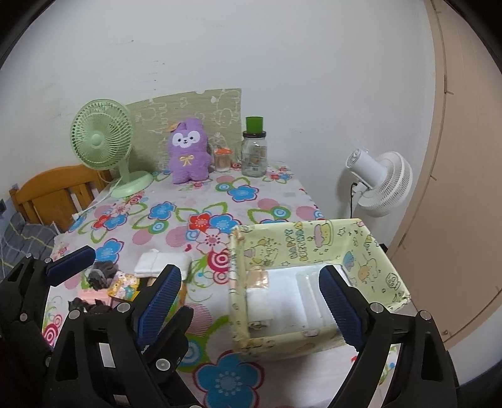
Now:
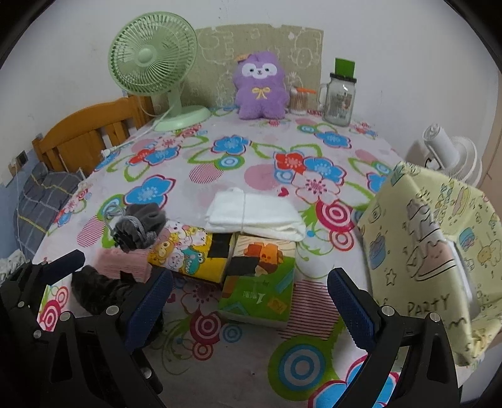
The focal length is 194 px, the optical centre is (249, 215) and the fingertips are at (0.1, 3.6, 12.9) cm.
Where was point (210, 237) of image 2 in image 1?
[138, 280]
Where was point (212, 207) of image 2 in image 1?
[137, 263]
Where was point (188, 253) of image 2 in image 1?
[127, 289]
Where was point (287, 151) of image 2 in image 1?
[199, 212]
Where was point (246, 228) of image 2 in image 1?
[154, 274]
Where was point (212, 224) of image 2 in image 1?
[137, 273]
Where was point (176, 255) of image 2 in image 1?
[121, 290]
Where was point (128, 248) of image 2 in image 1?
[97, 287]
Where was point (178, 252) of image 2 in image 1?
[122, 288]
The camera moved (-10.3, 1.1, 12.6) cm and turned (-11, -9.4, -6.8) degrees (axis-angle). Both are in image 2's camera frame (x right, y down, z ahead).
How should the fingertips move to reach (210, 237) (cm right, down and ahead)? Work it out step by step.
Match in image 1: (138, 280)
Lens distortion: too large to triangulate
Depth by eye ≈ 17.2 cm
Right of the camera = (x - centre x) * depth / focal length = (210 - 249) * 17.2 / 194 = -3.5 cm
Down from the camera = (y - centre y) * depth / focal length = (237 - 215) * 17.2 / 194 = 2.0 cm
From the fingertips = (right, down, depth) - fingertips = (-3.5, 2.0, 17.2) - (0.1, 3.6, 12.9) = (-3.6, -1.6, 4.3) cm
Would the fingertips close on that exact spot? no
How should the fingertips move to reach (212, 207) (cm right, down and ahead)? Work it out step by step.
Match in image 1: (137, 263)
Lens distortion: too large to triangulate
Depth by eye ≈ 17.4 cm
Right of the camera = (x - centre x) * depth / focal length = (212 - 249) * 17.4 / 194 = -3.3 cm
Down from the camera = (y - centre y) * depth / focal length = (207 - 215) * 17.4 / 194 = -0.7 cm
From the fingertips = (right, down, depth) - fingertips = (-3.3, -0.7, 17.4) - (0.1, 3.6, 12.9) = (-3.4, -4.3, 4.5) cm
Would the fingertips close on that exact spot? no
